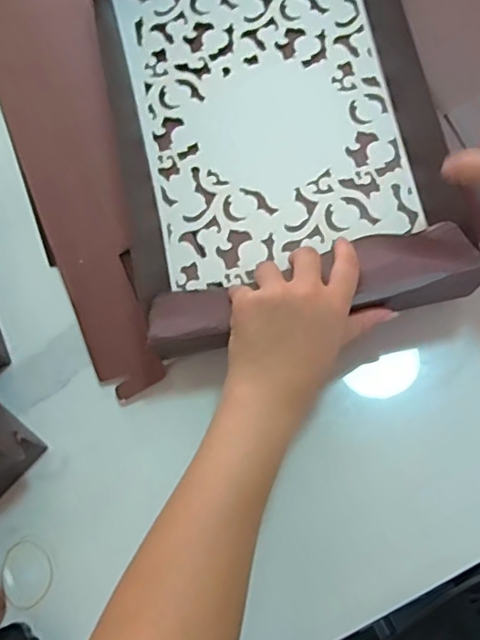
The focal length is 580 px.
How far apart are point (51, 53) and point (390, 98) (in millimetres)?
337

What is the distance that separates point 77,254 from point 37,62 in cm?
21.7

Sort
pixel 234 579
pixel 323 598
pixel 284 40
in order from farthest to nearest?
pixel 284 40 > pixel 323 598 > pixel 234 579

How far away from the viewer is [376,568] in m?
0.439

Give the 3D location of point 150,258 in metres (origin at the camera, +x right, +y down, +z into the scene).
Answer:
(-0.075, -0.054, 0.514)

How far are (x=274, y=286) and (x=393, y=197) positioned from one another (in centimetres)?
17.4

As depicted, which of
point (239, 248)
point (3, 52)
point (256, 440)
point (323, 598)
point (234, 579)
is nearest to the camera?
point (234, 579)

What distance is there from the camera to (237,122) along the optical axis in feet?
1.783

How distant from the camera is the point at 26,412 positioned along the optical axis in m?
0.498

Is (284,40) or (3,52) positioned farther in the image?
(3,52)

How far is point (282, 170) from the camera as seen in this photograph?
522 millimetres

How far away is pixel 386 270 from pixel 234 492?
0.696 ft

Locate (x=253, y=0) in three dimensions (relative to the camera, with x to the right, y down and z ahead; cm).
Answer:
(1.6, -31.7, 58.0)

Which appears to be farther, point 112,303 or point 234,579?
point 112,303

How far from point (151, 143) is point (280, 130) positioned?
4.70 inches

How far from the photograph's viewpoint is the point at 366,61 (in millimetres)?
544

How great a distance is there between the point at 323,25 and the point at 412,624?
527 mm

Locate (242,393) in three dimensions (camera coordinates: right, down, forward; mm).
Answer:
(3, 48, 383)

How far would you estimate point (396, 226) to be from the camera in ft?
1.634

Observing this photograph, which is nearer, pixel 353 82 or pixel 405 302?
pixel 405 302

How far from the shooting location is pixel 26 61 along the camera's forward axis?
2.000ft

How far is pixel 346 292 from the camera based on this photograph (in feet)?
1.346

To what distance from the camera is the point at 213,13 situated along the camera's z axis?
58.2 centimetres
